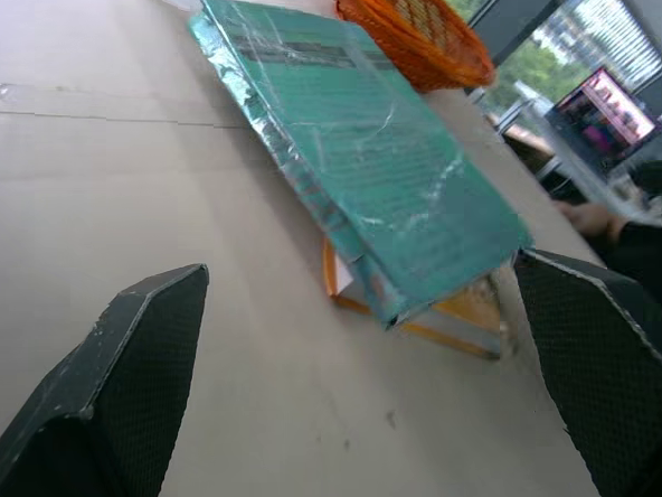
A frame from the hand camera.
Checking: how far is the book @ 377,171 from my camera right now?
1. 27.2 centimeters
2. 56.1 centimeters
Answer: 1.
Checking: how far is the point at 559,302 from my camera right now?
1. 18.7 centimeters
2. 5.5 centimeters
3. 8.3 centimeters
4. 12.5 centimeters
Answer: 3.
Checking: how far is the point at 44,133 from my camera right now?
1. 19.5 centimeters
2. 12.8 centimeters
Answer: 1.
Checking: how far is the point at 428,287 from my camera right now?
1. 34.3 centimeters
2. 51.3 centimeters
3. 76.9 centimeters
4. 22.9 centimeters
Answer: 4.
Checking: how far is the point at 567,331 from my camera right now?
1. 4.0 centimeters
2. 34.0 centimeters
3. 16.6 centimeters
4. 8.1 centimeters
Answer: 4.
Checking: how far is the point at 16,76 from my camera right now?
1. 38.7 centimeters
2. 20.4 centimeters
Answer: 2.
